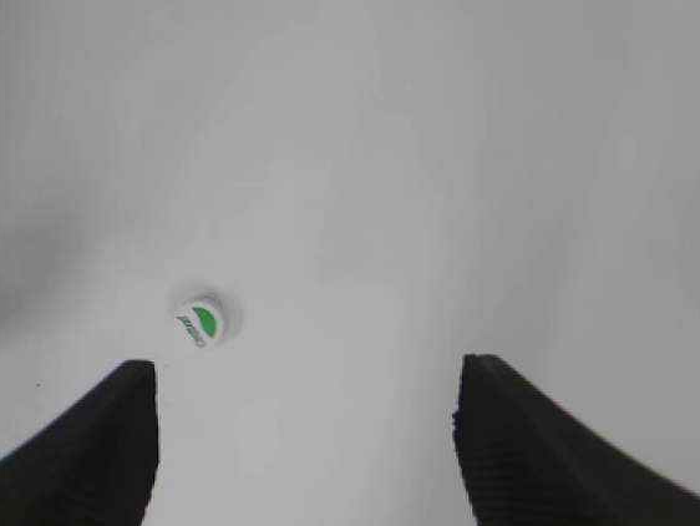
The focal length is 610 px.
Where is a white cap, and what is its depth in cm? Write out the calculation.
Pixel: (202, 317)
Edges: (193, 301), (215, 345)
Size in the image = √((215 - 193)² + (345 - 301)²) = 49 px
Actual size ≈ 2.9 cm
Depth = focal length · actual size / size in the image = 610 · 2.9 / 49 = 36.1 cm
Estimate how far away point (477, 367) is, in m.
0.110
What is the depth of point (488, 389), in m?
0.103
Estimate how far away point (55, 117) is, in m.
0.366
